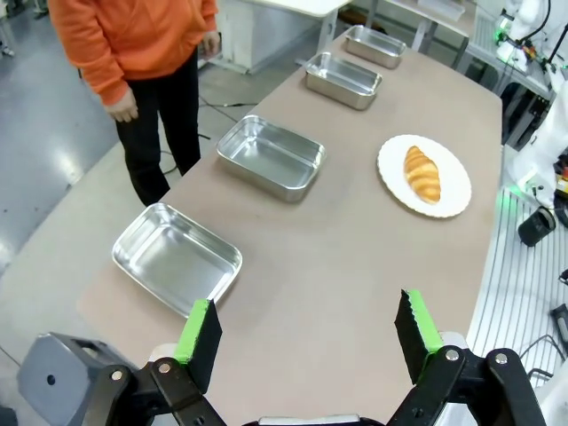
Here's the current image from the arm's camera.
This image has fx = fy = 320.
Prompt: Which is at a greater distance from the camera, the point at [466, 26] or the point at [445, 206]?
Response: point at [466, 26]

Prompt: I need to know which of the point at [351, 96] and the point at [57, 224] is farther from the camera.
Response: point at [57, 224]

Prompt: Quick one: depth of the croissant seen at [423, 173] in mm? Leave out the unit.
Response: 597

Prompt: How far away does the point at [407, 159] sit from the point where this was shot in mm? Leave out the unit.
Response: 640

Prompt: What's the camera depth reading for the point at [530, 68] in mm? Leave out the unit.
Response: 1472

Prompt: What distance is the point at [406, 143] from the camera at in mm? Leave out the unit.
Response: 684

